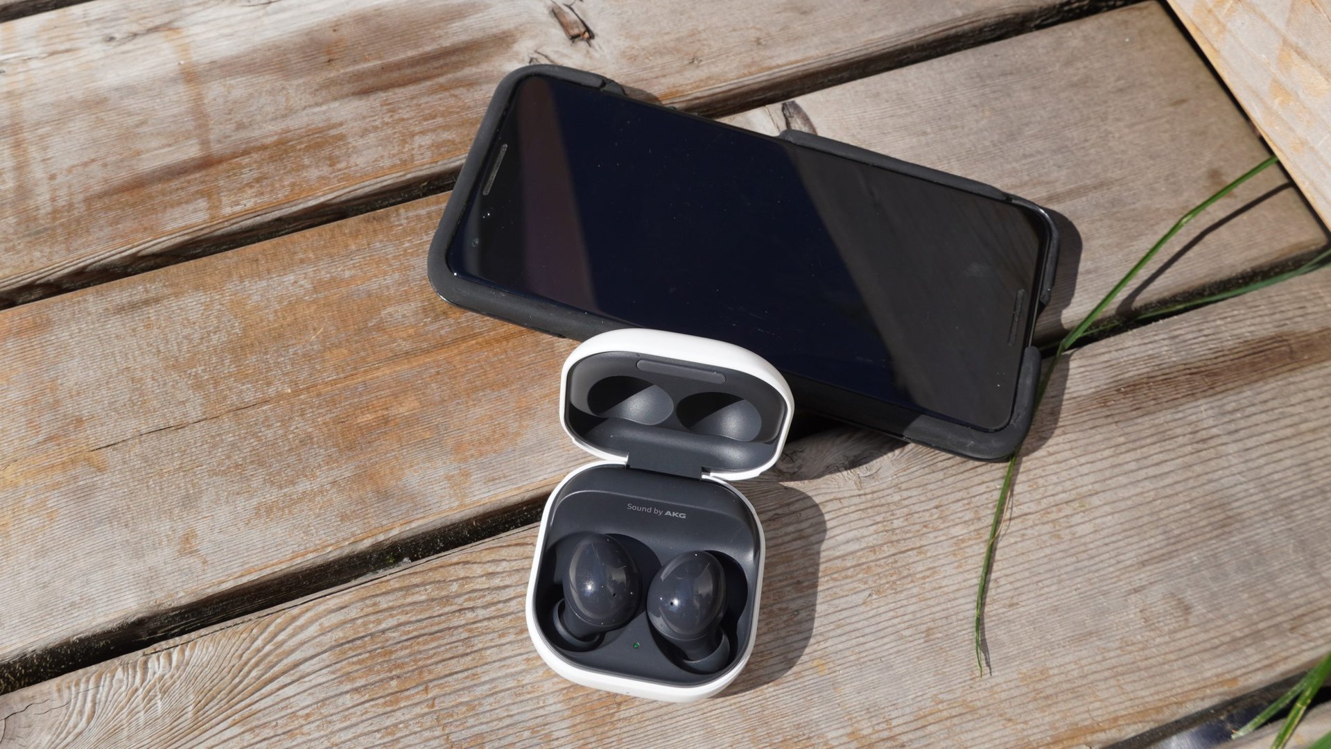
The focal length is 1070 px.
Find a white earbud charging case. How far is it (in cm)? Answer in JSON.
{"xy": [659, 492], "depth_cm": 23.1}
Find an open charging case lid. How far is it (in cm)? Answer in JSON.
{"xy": [676, 403], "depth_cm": 22.8}
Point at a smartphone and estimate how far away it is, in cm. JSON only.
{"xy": [753, 257], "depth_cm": 25.9}
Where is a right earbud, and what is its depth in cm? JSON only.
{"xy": [691, 609], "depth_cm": 21.3}
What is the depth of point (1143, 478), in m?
0.26
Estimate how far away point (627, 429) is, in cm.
23.6
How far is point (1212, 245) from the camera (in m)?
0.28
